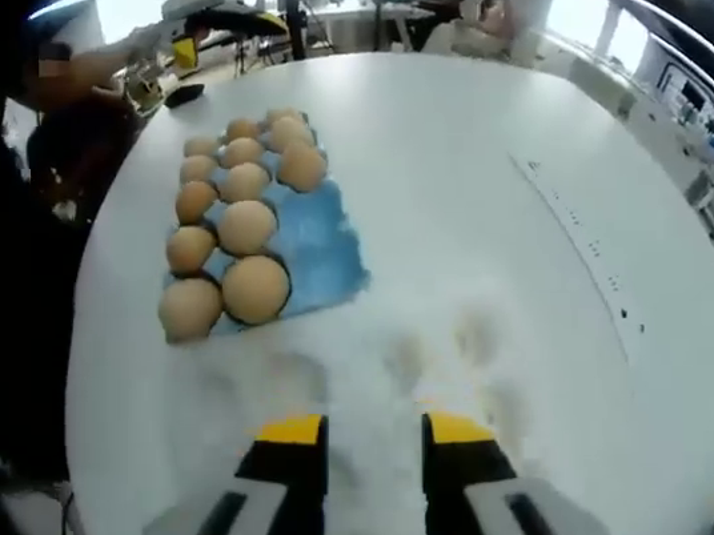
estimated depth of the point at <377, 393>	131 millimetres
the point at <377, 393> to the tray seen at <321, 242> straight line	103 millimetres
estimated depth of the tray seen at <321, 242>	187 millimetres
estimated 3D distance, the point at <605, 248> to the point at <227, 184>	363 millimetres
